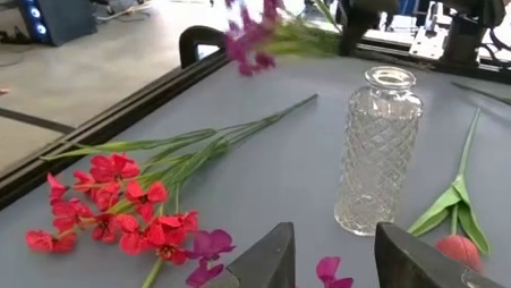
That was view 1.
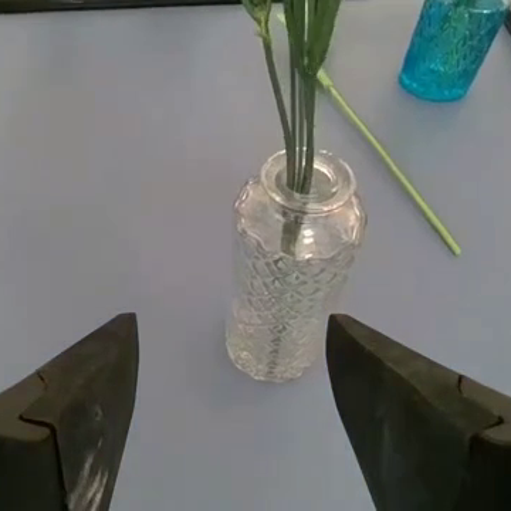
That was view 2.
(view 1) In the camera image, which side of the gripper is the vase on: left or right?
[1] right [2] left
[1]

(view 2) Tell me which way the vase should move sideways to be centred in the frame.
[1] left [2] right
[1]

